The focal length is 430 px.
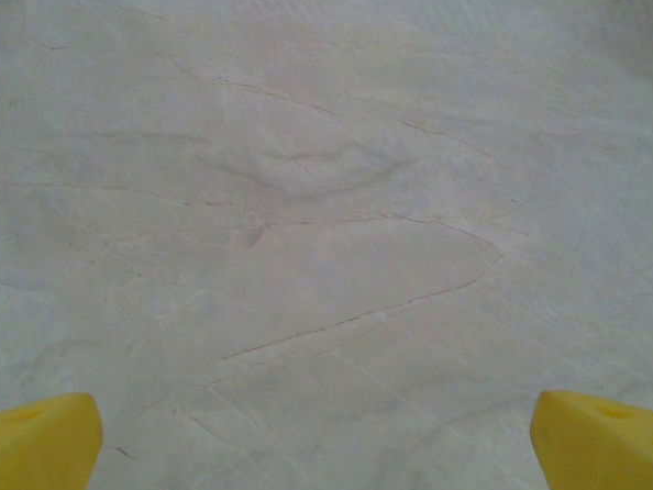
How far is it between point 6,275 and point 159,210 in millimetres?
61

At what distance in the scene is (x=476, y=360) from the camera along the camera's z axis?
0.151 metres

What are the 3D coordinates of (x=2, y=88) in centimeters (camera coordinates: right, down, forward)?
(-16.7, -8.1, 21.6)

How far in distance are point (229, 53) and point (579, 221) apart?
0.668 ft

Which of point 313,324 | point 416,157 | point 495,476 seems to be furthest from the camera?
point 416,157

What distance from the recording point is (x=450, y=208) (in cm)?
19.2

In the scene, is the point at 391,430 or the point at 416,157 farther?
the point at 416,157

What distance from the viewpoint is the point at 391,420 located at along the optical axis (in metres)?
0.137

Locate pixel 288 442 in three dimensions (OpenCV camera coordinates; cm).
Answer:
(-1.2, 6.0, 13.0)

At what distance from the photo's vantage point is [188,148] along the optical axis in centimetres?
20.0

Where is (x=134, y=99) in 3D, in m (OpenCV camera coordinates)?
(-0.099, -0.075, 0.219)

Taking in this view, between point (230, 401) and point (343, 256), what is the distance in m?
0.069

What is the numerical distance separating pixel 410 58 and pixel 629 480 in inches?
9.51

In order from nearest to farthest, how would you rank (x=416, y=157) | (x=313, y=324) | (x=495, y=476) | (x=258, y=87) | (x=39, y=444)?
(x=39, y=444) → (x=495, y=476) → (x=313, y=324) → (x=416, y=157) → (x=258, y=87)

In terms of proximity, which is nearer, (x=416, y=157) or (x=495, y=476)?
(x=495, y=476)

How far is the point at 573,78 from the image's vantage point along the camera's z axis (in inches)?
10.03

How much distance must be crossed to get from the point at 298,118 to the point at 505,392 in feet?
0.508

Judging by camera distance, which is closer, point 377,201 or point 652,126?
point 377,201

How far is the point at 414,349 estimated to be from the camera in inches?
5.96

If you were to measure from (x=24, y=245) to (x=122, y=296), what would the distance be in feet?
0.157

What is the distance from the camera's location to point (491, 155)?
21.3cm

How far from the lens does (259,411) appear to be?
13.5cm

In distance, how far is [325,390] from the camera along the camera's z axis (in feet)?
0.461
